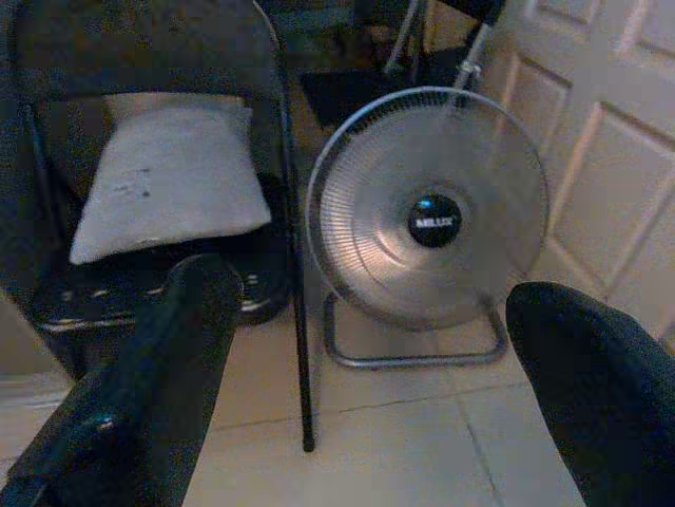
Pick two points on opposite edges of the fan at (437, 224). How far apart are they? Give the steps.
Actual size ≈ 42.2 cm
Endpoints: (309, 232), (546, 219)
Size in pixels = √((546 − 309)² + (232 − 219)²) = 237 px
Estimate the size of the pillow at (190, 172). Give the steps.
Actual size ≈ 24.0 cm
Endpoints: (90, 191), (252, 161)
Size in pixels = √((252 − 90)² + (191 − 161)²) = 165 px
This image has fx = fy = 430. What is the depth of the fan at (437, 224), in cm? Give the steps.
Depth = focal length × actual size / size in pixels = 430 × 42.2 / 237 = 76.6 cm
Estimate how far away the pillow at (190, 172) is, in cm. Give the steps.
Depth = focal length × actual size / size in pixels = 430 × 24.0 / 165 = 62.5 cm
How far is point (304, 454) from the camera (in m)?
0.768
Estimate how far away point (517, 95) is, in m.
1.026
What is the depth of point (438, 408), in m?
0.832
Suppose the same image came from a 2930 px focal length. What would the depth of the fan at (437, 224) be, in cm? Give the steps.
Depth = focal length × actual size / size in pixels = 2930 × 42.2 / 237 = 521.7 cm
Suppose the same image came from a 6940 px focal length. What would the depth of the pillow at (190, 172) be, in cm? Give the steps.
Depth = focal length × actual size / size in pixels = 6940 × 24.0 / 165 = 1009.5 cm
